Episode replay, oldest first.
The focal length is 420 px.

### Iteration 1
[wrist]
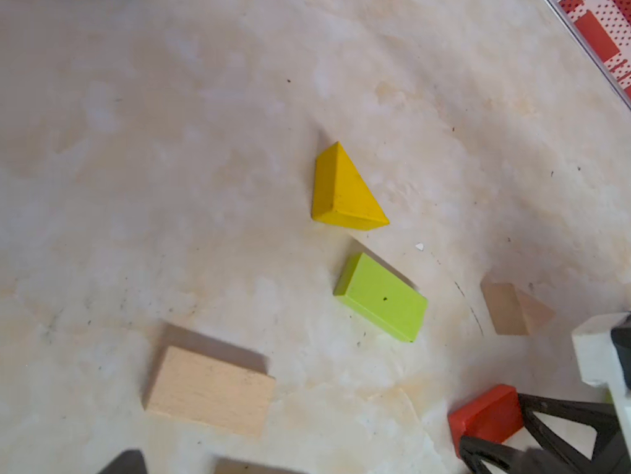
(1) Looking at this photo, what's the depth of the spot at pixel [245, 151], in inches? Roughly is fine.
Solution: 10
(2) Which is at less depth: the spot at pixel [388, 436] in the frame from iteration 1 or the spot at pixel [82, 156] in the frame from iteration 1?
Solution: spot at pixel [82, 156] in the frame from iteration 1
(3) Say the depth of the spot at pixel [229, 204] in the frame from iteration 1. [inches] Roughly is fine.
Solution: 10

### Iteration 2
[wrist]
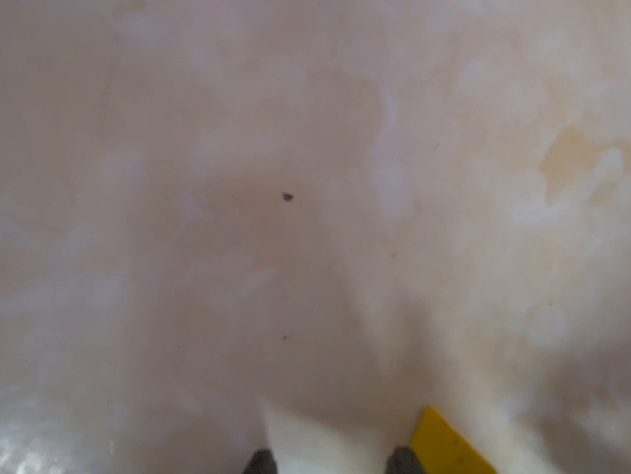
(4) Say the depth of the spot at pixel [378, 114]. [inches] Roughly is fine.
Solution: 4
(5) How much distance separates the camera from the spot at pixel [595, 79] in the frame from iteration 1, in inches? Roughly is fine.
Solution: 18

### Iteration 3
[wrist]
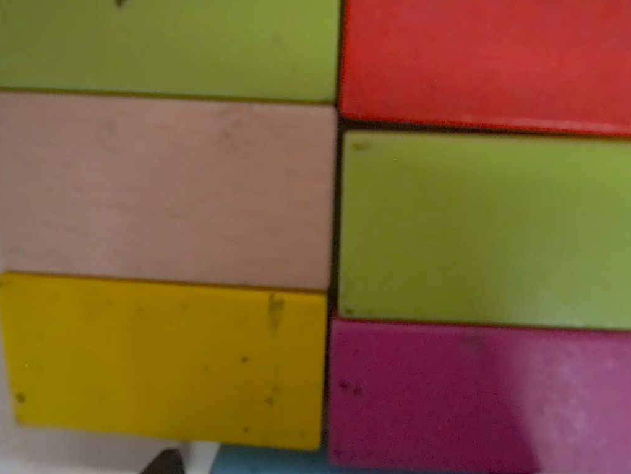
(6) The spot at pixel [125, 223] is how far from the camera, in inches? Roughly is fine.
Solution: 3
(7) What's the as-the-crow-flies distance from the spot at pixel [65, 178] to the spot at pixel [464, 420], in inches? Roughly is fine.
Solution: 3
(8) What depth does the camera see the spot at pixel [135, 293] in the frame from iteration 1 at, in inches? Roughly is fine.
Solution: 8
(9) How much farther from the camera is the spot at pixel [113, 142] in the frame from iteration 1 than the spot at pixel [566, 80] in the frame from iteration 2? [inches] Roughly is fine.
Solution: 4
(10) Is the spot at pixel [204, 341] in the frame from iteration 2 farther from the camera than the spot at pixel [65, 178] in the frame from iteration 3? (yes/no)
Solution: yes
